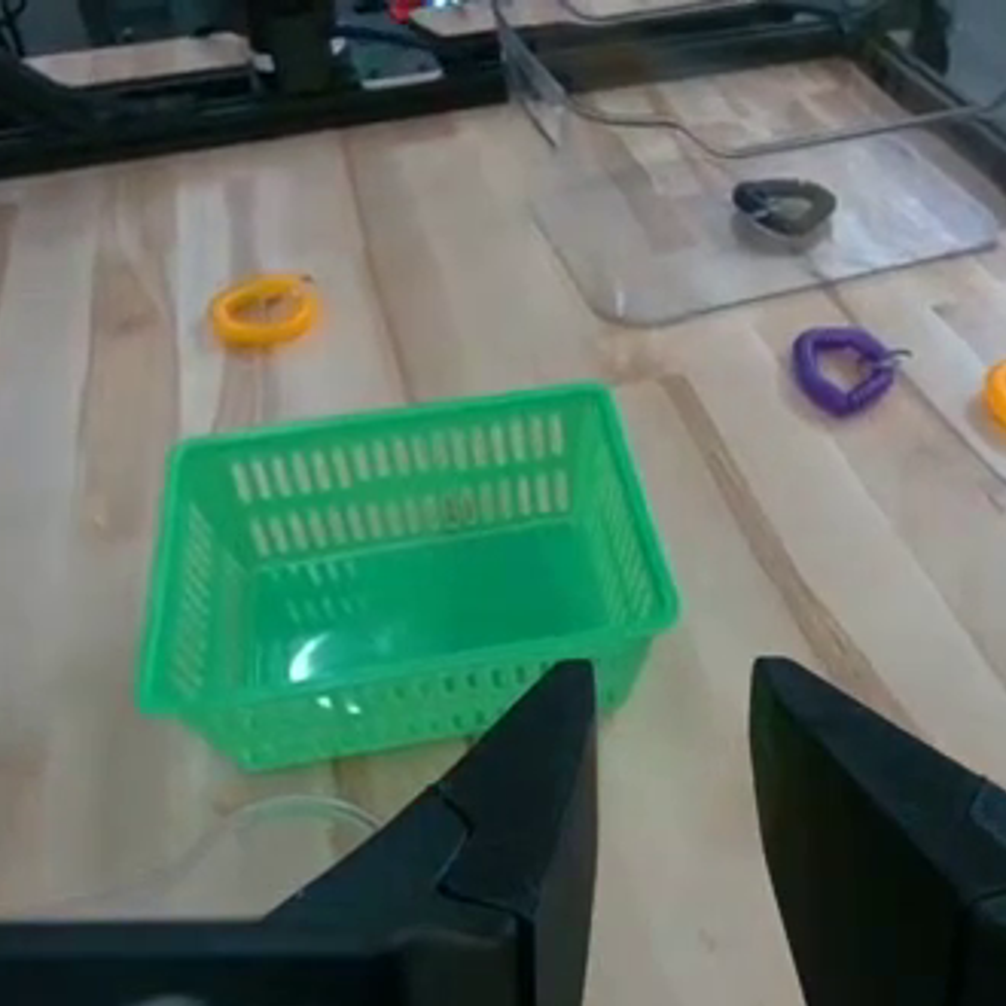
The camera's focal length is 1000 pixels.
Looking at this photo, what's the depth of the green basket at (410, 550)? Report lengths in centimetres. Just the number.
37.5
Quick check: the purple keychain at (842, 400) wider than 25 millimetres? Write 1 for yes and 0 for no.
1
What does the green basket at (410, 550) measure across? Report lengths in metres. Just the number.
0.150
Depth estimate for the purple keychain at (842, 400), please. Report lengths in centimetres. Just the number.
42.6
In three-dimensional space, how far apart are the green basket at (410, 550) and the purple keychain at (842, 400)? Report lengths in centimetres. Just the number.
19.4
